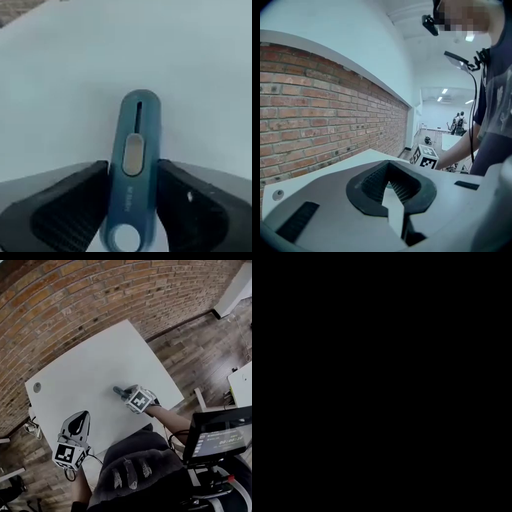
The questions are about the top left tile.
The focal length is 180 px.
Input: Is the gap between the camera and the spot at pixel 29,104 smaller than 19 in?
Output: Yes.
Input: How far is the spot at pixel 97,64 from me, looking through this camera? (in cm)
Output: It's 22.2 cm away.
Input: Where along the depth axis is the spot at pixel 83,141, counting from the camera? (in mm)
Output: The camera is 165 mm from the spot at pixel 83,141.
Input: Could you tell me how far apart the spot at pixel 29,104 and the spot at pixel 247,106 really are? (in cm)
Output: My estimate is 22.9 cm.
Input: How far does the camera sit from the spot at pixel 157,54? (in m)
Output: Its depth is about 0.210 m.
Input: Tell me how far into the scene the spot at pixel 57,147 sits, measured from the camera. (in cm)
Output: The depth is 16.6 cm.
